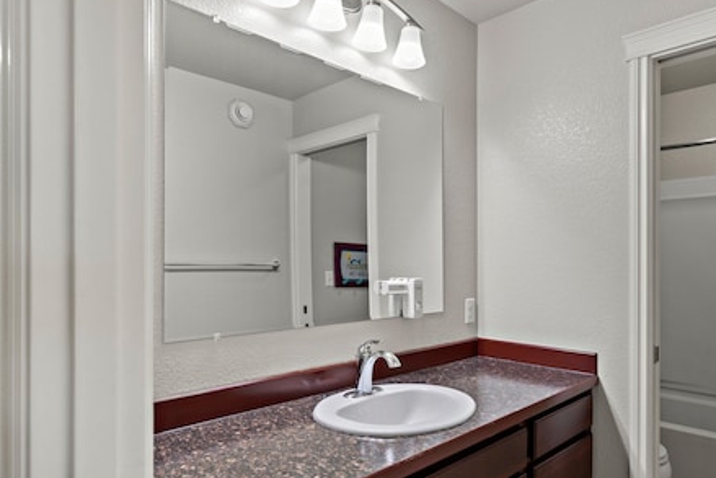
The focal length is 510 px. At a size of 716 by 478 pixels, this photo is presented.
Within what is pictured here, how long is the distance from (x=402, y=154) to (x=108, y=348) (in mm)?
1637

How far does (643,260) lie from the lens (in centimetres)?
184

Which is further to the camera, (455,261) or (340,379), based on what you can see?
(455,261)

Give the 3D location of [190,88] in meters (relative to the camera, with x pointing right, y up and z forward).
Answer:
(-0.47, 0.41, 1.47)

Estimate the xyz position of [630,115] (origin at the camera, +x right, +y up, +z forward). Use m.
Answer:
(1.02, 0.46, 1.90)

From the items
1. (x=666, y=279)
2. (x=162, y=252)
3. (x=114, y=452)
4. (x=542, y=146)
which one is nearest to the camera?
(x=114, y=452)

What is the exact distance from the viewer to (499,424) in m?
1.39

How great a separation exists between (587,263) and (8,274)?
6.41 feet

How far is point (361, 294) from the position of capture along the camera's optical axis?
6.13 ft

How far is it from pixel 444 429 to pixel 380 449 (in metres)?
0.20

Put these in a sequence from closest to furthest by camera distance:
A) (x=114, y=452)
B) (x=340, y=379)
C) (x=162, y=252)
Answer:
(x=114, y=452) → (x=162, y=252) → (x=340, y=379)

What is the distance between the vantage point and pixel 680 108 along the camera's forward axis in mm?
3143

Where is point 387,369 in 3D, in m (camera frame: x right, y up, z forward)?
(0.11, -0.50, 1.90)

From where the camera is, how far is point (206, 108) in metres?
1.50

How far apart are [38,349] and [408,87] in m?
1.82

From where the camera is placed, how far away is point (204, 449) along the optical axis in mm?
1212

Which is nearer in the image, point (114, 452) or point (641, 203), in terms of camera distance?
point (114, 452)

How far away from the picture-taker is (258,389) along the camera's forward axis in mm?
1517

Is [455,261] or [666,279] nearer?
[455,261]

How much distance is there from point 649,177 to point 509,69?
0.80 meters

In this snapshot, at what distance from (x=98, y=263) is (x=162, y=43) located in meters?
1.05

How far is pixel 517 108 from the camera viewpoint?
2258 millimetres

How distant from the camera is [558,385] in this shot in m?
1.80
